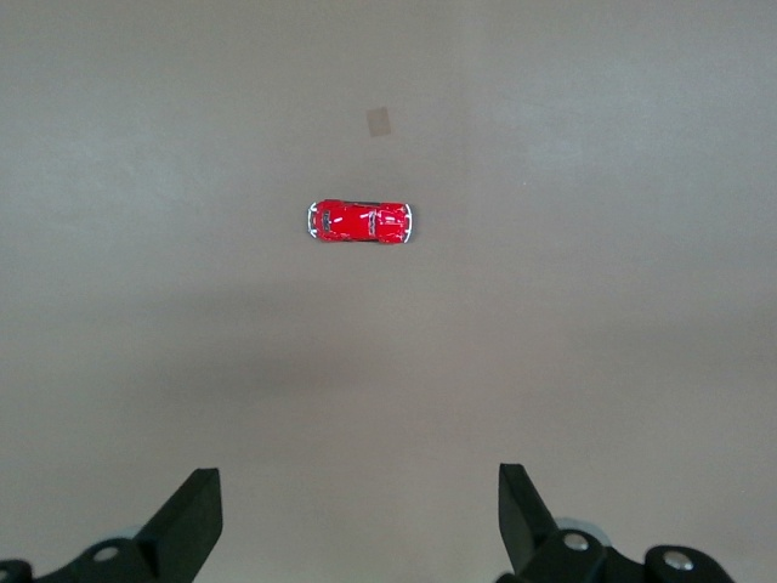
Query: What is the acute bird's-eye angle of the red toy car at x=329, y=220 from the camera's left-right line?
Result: Approx. 2 deg
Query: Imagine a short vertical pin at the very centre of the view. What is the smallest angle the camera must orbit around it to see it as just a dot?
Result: Approx. 12 deg
